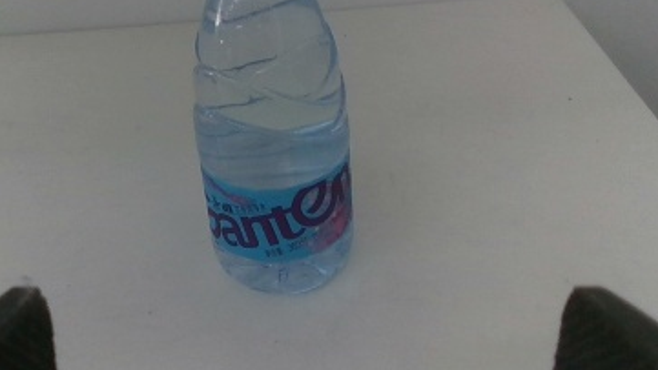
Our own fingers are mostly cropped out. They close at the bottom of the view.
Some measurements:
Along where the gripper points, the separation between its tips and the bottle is 8.0 inches.
